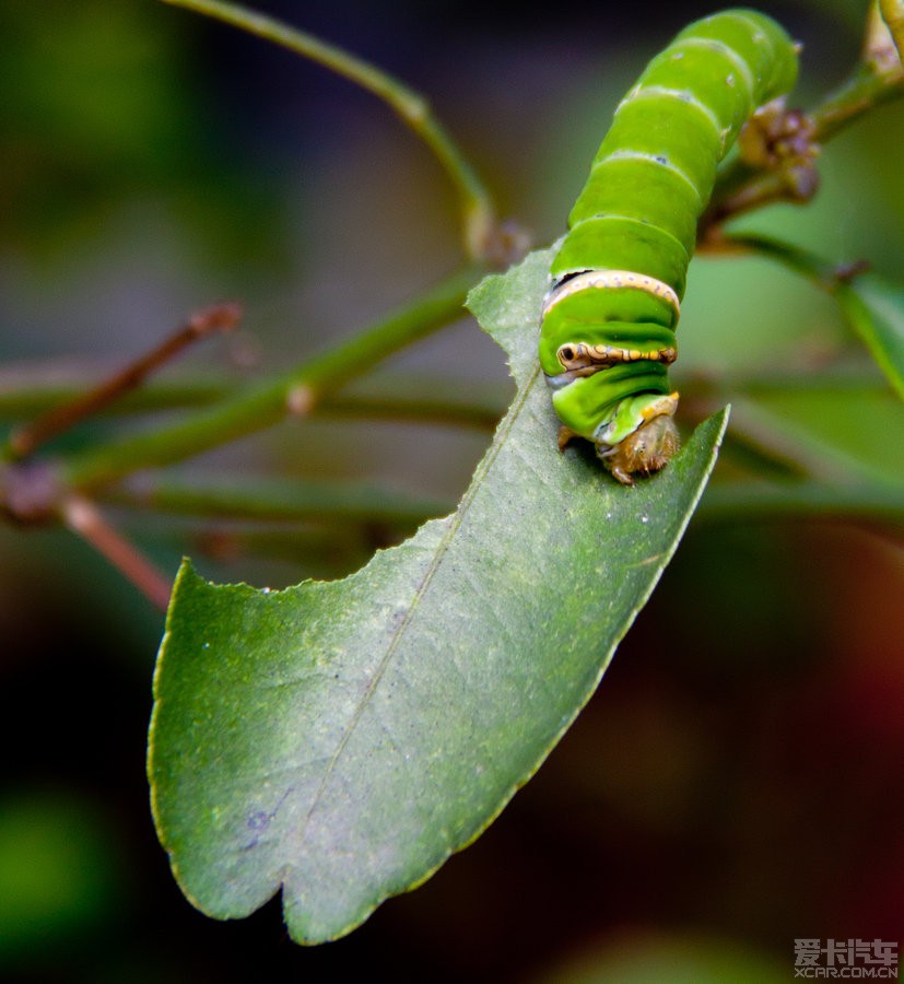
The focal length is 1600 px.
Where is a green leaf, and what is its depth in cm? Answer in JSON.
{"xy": [406, 668], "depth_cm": 9.6}
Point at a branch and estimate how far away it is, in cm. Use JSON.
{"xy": [272, 394], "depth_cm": 13.7}
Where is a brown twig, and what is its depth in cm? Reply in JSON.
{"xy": [122, 379], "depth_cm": 13.5}
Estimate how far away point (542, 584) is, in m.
0.097
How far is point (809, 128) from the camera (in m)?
0.113
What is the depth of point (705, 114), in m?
0.109
